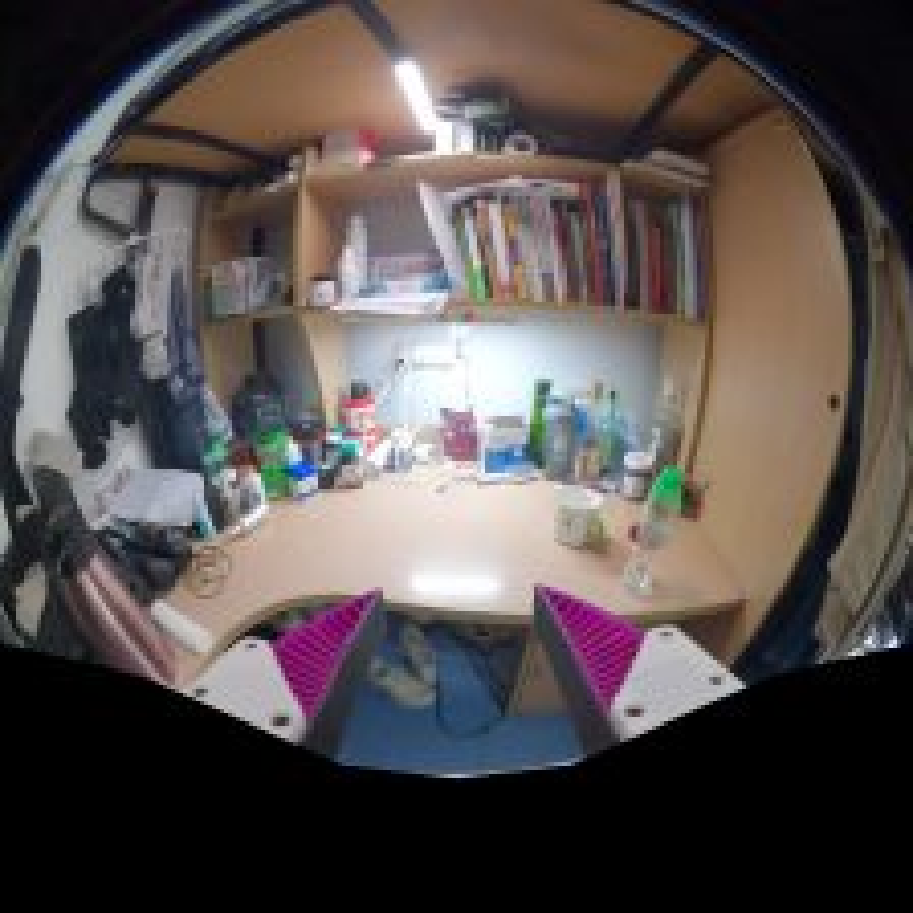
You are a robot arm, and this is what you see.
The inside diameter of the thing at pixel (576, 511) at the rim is 9.0 centimeters.
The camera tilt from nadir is 67 deg.
